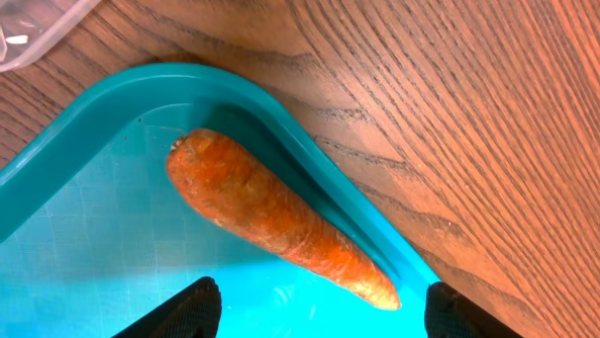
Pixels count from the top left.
The remaining forward travel before the fingers are even with the teal plastic tray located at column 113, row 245 is 39 mm.
Relative to the end effector, the teal plastic tray falls on the left.
